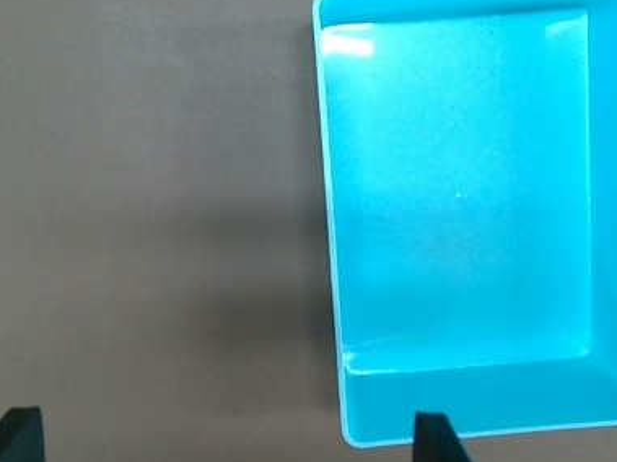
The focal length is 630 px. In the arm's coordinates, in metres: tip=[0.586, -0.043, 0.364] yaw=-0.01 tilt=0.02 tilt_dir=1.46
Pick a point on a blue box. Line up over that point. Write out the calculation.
Blue box: at (497, 108)
Spot straight below the gripper: (258, 227)
Gap right in the image ≈ 0.199 m
Gap up in the image ≈ 0.097 m
Image right, in the arm's axes = (cos(yaw), sin(yaw)) = (cos(-0.01), sin(-0.01)) = (1.000, -0.010)
Image up, in the arm's axes = (-sin(yaw), cos(yaw)) = (0.010, 1.000)
Move = gap right * image right + gap up * image up = 0.199 * (1.000, -0.010) + 0.097 * (0.010, 1.000) = (0.200, 0.095) m
New position = tip + move = (0.586, -0.043) + (0.200, 0.095) = (0.786, 0.052) m
Length of the move = sqrt(0.200^2 + 0.095^2) = 0.221 m
Lined up already (within 0.02 m)? 0.221 >= 0.02, so no
